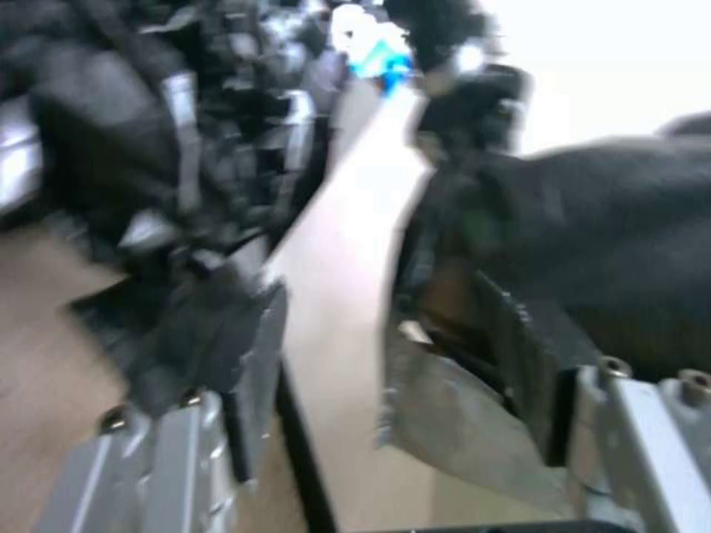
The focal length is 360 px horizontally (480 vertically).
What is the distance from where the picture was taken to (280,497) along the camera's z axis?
0.579 meters

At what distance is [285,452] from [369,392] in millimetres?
188

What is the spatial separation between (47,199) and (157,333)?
0.617ft

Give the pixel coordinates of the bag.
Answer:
[607,222]

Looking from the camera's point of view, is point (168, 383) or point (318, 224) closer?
point (168, 383)

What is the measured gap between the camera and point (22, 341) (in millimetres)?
403

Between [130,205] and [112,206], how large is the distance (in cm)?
2.3

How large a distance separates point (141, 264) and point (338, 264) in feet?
1.085

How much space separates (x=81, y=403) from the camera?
0.415 meters

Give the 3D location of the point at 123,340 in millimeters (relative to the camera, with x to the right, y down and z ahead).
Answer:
(-315, 71, 485)

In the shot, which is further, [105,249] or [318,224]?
[318,224]

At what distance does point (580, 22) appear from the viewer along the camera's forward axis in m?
0.533

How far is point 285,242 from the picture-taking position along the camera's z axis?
2.636ft

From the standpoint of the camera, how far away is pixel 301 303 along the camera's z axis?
28.65 inches

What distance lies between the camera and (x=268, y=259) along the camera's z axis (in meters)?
0.823

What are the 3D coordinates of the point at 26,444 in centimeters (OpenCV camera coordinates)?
(-32.7, 12.9, 35.4)

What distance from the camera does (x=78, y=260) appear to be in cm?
51.7

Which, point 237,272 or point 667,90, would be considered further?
point 237,272
